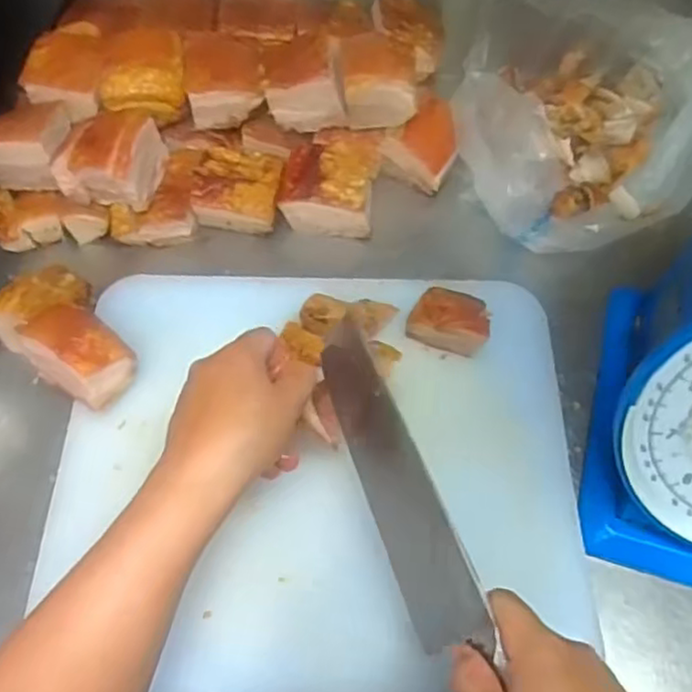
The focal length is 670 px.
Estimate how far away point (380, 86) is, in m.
0.630
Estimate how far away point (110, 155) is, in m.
0.597
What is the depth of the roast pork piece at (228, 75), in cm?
66.6
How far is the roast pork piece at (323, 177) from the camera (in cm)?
67.2
